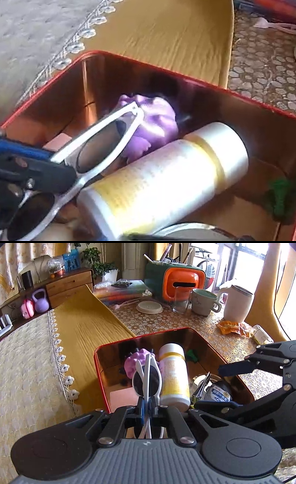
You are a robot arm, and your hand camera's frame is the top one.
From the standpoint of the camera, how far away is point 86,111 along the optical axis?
289mm

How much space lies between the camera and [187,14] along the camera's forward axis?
17.89 inches

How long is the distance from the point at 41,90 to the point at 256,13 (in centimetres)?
36.4

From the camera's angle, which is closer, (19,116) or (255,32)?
(19,116)

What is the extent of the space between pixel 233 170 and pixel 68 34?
0.956ft

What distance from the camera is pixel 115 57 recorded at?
26.0 cm

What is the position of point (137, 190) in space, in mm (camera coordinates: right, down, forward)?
(-6, 39, 185)

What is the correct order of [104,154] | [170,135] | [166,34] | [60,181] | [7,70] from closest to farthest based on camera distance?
1. [60,181]
2. [104,154]
3. [170,135]
4. [7,70]
5. [166,34]

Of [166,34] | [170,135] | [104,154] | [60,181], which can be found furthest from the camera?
[166,34]

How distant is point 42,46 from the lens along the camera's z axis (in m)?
0.391

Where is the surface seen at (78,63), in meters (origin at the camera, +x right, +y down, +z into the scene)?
(-0.054, -0.044, 0.256)

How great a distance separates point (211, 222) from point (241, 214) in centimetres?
2.3

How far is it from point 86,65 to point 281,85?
212 mm

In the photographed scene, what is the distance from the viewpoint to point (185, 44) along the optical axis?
0.395 metres

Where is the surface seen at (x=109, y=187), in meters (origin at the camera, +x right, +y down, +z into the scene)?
(-0.022, 0.037, 0.187)

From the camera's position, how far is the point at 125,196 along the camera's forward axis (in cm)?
18.2

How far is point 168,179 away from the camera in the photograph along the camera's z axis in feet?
0.630

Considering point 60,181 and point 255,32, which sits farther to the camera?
point 255,32

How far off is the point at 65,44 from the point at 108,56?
0.505 ft

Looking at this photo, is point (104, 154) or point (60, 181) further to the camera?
point (104, 154)

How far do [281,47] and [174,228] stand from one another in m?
0.318

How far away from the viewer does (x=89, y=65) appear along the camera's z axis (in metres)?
0.265

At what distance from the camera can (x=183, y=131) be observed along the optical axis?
23.8cm
